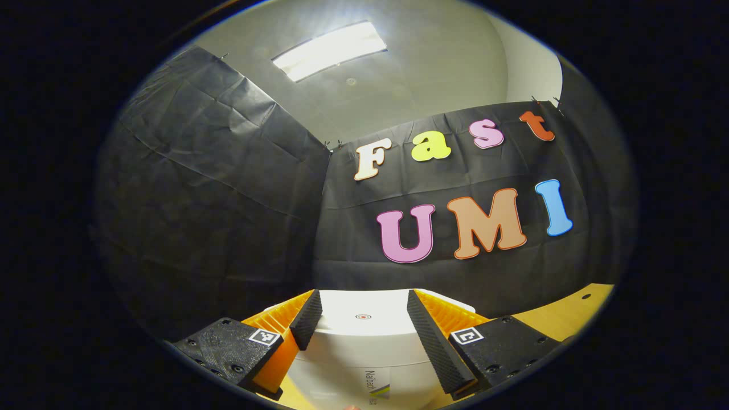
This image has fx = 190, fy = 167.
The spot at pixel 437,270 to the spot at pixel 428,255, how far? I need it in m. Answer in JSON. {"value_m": 0.085}
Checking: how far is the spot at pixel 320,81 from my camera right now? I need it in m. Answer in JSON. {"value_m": 1.300}
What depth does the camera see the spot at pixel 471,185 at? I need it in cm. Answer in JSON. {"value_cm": 70.3}
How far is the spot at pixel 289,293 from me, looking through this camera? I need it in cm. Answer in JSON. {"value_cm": 74.6}
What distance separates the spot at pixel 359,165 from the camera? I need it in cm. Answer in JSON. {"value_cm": 106.8}
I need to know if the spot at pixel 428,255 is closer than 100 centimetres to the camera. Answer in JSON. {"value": true}
